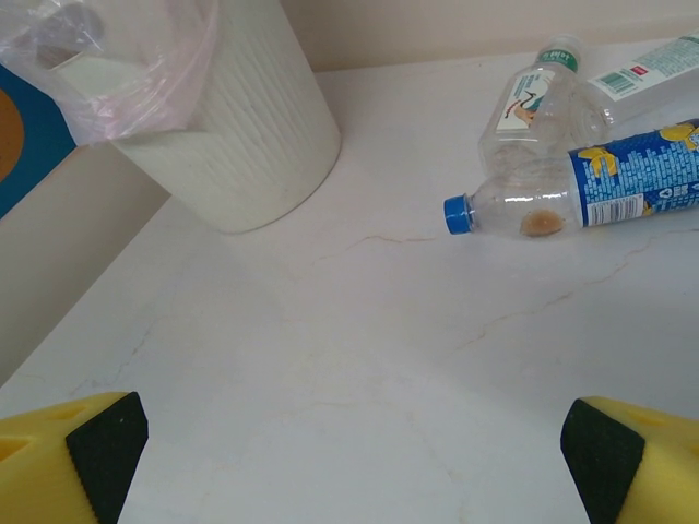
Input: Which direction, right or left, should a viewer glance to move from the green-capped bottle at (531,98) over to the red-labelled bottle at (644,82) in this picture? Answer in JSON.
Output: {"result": "right"}
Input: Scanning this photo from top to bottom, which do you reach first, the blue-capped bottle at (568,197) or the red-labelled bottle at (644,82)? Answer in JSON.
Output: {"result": "the red-labelled bottle"}
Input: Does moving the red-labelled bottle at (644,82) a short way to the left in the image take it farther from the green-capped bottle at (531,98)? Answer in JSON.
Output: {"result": "no"}
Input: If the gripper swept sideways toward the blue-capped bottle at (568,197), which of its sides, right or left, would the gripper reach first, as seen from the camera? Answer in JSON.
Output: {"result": "left"}
